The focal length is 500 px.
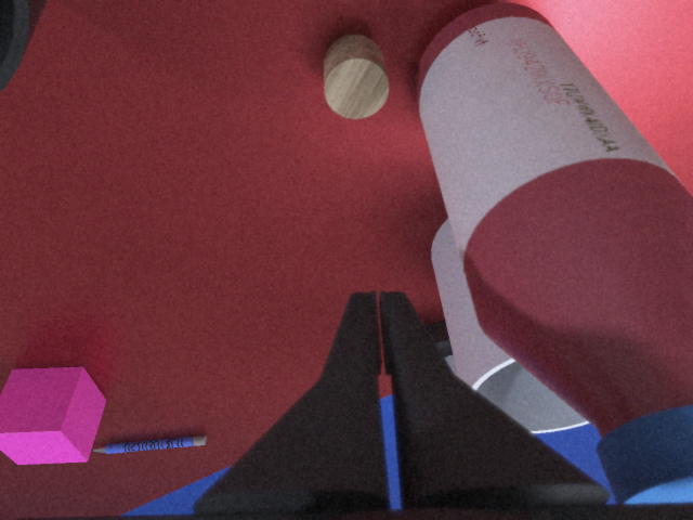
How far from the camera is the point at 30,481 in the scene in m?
0.532

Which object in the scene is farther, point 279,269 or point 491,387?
point 279,269

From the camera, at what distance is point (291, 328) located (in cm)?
35.7

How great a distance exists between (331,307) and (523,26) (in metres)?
0.209

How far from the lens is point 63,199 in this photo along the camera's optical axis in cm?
26.5

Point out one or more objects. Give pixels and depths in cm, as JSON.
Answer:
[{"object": "cube", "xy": [49, 415], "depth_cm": 35.1}, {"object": "pen", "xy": [152, 444], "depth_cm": 46.7}, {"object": "bottle", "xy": [569, 237], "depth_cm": 11.9}, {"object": "cylinder", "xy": [355, 77], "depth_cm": 20.0}]

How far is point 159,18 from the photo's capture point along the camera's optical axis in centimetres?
20.2

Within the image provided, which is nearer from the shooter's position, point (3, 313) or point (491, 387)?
point (491, 387)

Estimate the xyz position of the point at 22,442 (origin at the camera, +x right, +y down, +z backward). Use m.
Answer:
(-0.227, 0.128, -0.351)

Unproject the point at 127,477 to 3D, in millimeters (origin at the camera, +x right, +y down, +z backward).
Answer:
(-234, 231, -535)

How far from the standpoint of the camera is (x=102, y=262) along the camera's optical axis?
30.0 centimetres

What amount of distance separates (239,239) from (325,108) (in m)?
0.098

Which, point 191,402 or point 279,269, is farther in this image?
point 191,402

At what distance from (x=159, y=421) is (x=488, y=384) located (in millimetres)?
308

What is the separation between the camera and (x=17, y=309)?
1.074 feet

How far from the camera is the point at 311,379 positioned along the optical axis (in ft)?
1.340

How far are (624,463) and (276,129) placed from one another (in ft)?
0.638

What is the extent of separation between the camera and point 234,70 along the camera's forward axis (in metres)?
0.219
